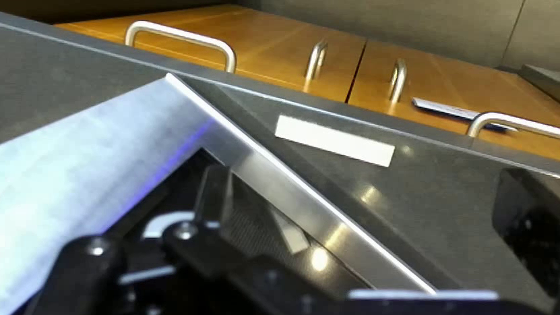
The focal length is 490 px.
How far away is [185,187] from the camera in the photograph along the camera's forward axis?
0.236 meters

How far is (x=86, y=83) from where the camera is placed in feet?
1.175

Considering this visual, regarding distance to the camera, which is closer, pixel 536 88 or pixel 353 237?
pixel 353 237

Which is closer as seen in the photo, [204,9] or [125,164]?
[125,164]

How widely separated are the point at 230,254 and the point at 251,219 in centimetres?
17.7

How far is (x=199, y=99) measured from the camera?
0.316 m

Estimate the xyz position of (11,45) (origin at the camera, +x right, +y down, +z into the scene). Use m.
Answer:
(-0.199, -0.083, 0.361)

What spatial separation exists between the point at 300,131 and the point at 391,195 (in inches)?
2.91

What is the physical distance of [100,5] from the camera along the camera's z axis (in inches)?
23.56

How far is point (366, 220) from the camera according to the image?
33.9cm

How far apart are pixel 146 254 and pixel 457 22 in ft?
3.639

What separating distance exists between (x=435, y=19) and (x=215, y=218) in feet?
3.569

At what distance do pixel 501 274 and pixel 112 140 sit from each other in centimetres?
25.9

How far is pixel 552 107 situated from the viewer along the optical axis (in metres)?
0.713

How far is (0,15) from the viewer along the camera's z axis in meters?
0.377

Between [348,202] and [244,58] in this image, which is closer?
[348,202]

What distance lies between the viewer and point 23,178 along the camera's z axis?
179 millimetres

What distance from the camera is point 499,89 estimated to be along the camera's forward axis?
754mm

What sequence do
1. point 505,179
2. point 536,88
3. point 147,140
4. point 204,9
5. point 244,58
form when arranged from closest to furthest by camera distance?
point 505,179 < point 147,140 < point 244,58 < point 536,88 < point 204,9

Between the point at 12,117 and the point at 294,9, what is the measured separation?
0.881 m

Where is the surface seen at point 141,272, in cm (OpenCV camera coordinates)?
(-3.1, 2.5, 11.0)

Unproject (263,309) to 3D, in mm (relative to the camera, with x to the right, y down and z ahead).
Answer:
(-3, 26, 85)

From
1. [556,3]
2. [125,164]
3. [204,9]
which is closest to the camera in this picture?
[125,164]
